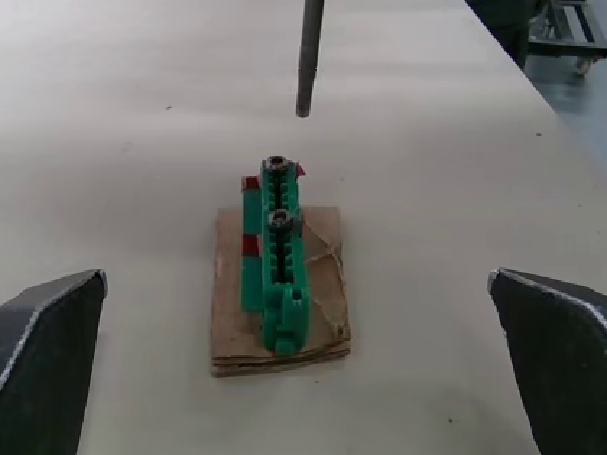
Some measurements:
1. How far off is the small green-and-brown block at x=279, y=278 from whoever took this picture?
11 cm
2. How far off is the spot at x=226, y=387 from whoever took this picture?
10 cm
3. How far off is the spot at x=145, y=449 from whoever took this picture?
9 cm
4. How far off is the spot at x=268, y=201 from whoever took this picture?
12 cm
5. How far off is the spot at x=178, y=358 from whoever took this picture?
11 cm
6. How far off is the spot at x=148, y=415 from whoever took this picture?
10 cm
